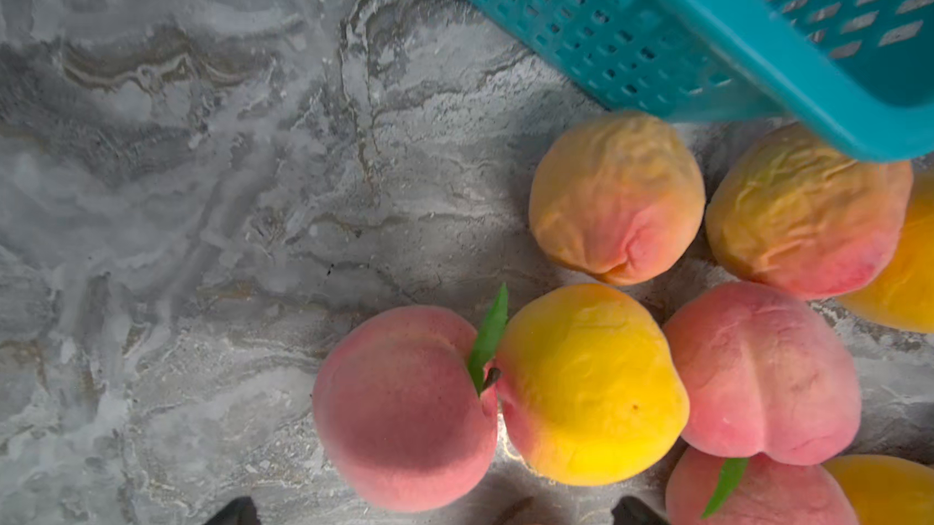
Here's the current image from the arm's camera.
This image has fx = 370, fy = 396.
Q: After a top-bottom mirror of this image, would the part of the basket at <867, 63> sit in the left or right half?
A: Right
Q: If the next step is grabbing the yellow round toy peach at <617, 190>, which way, left or right in the camera image, should the gripper head?
A: Right
